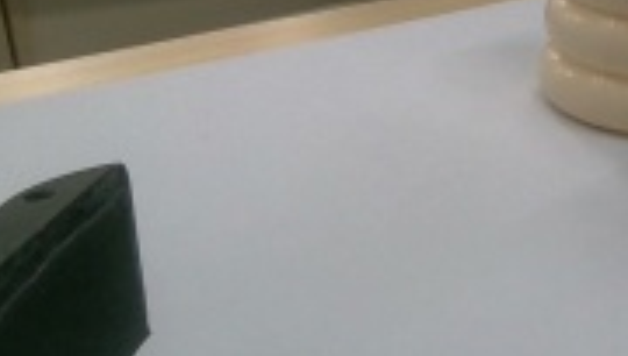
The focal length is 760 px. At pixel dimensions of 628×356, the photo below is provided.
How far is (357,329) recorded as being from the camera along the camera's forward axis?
27.0 centimetres

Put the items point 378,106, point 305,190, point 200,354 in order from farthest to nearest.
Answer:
point 378,106
point 305,190
point 200,354

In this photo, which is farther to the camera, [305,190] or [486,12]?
[486,12]

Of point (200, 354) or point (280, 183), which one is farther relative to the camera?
point (280, 183)

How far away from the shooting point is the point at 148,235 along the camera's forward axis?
12.76 inches

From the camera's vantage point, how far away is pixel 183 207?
0.34m

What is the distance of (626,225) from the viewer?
32.1cm

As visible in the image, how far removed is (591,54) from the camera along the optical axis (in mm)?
379

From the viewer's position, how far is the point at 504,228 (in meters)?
0.32

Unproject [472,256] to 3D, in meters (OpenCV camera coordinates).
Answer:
(0.065, 0.032, 0.305)

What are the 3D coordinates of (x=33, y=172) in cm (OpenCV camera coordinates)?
(-12.6, -0.3, 36.8)

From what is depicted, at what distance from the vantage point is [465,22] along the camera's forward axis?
21.69 inches

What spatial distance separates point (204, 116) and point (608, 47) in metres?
0.22

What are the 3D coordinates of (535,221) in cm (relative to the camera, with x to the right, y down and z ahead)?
(9.8, 1.9, 32.5)

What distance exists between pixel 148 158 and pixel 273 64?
0.13 meters

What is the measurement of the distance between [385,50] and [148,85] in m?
0.15

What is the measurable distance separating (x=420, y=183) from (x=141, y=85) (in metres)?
0.18

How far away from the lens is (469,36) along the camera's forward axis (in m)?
0.53

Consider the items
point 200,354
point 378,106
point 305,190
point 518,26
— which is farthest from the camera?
point 518,26

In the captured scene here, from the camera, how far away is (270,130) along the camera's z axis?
1.320 feet

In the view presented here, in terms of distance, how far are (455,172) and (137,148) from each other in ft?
0.51

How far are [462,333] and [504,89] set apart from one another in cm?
22.0
